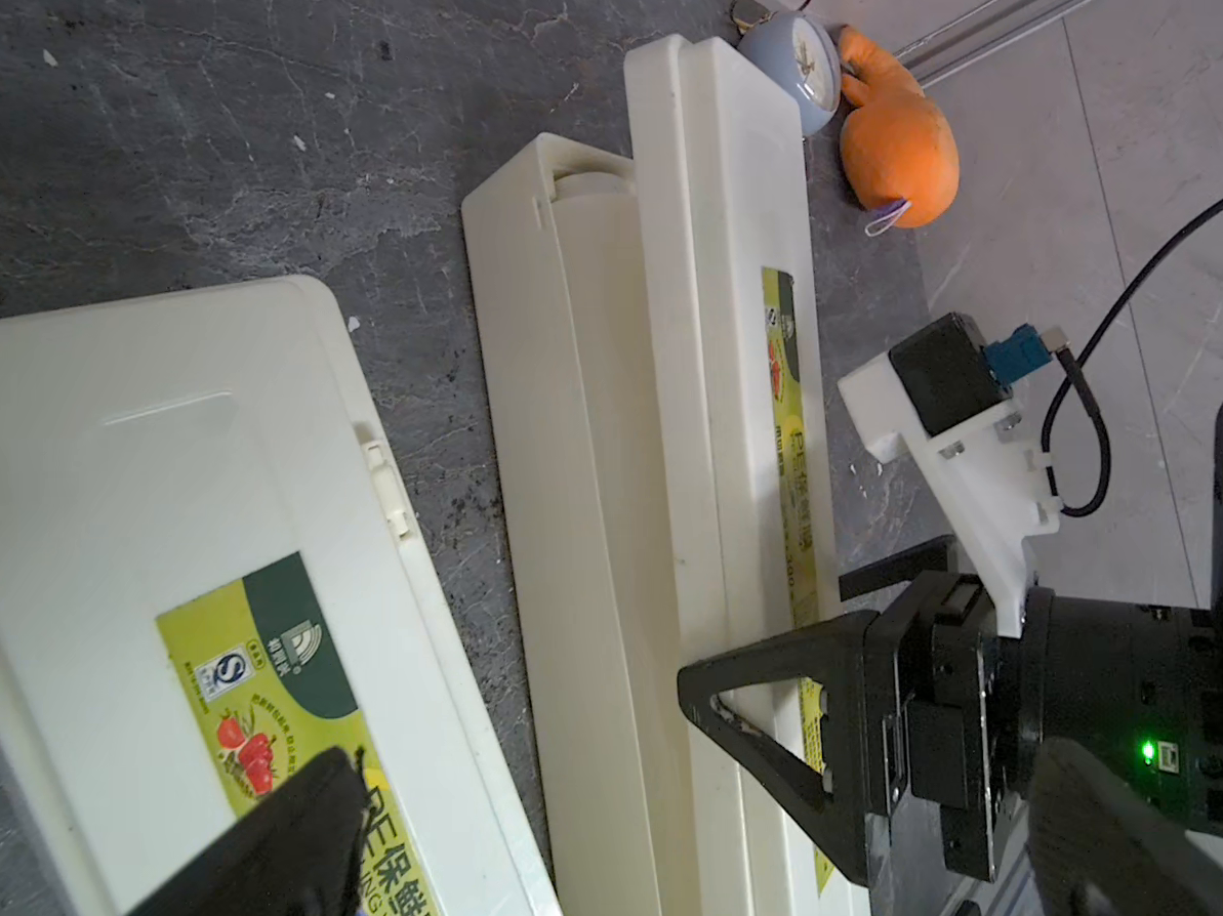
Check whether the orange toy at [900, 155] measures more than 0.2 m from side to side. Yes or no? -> No.
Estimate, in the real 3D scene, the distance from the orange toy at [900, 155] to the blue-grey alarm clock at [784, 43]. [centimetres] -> 15.6 cm.
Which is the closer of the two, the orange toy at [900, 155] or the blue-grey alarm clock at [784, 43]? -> The blue-grey alarm clock.
